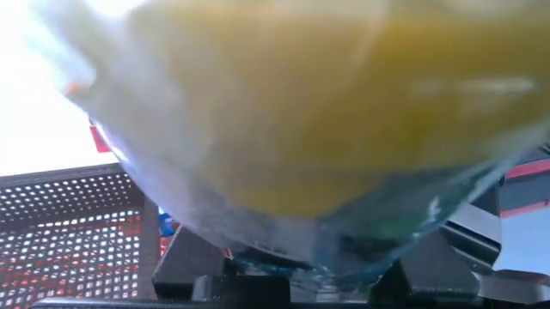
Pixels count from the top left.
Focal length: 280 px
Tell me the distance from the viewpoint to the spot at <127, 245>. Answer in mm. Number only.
397
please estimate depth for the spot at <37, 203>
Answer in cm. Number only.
39
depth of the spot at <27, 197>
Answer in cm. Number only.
38
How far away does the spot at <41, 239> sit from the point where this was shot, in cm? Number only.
39
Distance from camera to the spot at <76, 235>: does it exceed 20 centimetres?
yes
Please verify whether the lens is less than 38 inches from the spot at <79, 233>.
yes
